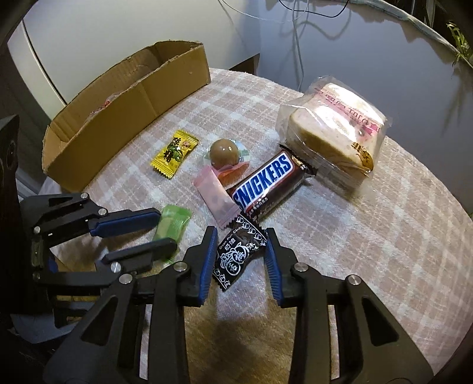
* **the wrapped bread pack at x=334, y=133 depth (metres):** 0.124
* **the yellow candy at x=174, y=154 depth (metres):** 0.163
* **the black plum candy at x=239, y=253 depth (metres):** 0.115
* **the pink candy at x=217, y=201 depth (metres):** 0.134
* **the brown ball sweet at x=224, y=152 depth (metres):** 0.149
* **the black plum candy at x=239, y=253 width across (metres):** 0.023
